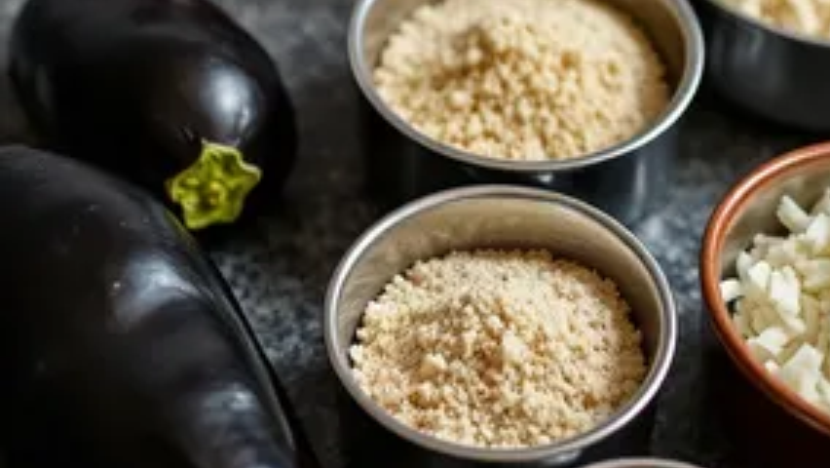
### Could you tell me whether the eggplant located at (153, 89) would fit into a gap 5 inches wide? Write 1 for yes and 0 for no.
1

